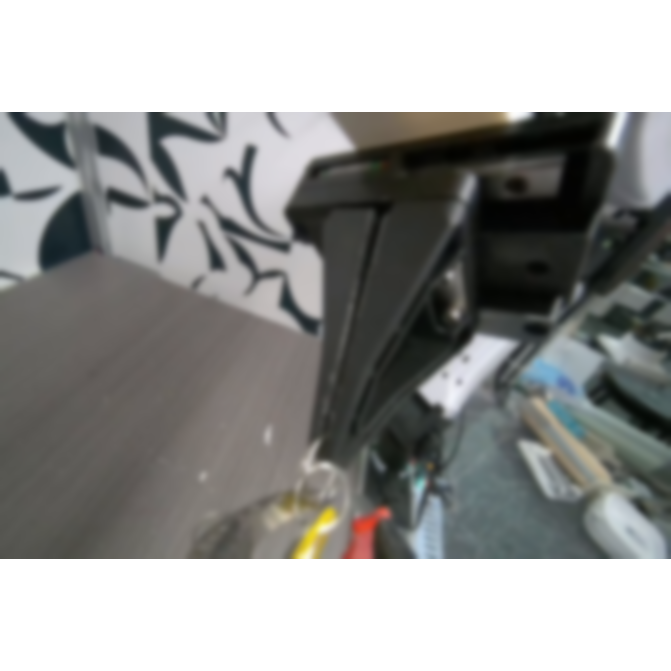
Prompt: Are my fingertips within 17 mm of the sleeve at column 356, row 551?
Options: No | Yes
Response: No

